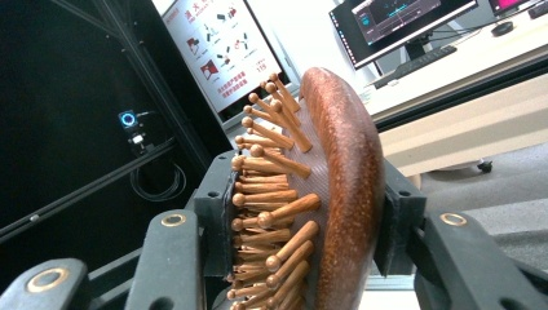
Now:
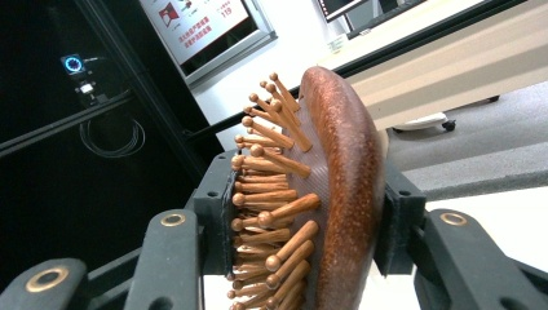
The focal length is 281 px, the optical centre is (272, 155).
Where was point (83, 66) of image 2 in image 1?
[136, 120]
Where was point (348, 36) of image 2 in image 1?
[376, 86]
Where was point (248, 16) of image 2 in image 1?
[281, 71]
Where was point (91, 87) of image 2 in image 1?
[141, 137]
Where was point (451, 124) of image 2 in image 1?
[488, 166]
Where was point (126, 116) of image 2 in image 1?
[169, 162]
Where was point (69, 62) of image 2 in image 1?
[124, 118]
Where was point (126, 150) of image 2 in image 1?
[168, 193]
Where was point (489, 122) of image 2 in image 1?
[529, 164]
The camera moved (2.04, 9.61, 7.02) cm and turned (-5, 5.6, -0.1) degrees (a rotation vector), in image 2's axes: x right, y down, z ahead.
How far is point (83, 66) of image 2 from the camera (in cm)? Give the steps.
Match in image 1: (136, 120)
Lens distortion: small
Without the rotation = (136, 120) rotated by (5, -5.6, 0.1) degrees = (98, 92)
Shift in y = 92 - 66 = 26 px
Pixels from centre = 92 - 155 = -63 px
Depth = (focal length · move down - pixels from centre · move ahead) / shift = (281 · 9.61 - (-63) · 7.02) / 26 = (2700.41 - (-442.26)) / 26 = 3142.67 / 26 = 120.9 cm
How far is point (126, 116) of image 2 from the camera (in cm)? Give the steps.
Match in image 1: (169, 162)
Lens distortion: small
Without the rotation = (169, 162) rotated by (5, -5.6, 0.1) degrees = (136, 137)
Shift in y = 137 - 116 = 21 px
Pixels from centre = 137 - 155 = -18 px
Depth = (focal length · move down - pixels from centre · move ahead) / shift = (281 · 9.61 - (-18) · 7.02) / 21 = (2700.41 - (-126.36)) / 21 = 2826.77 / 21 = 134.6 cm
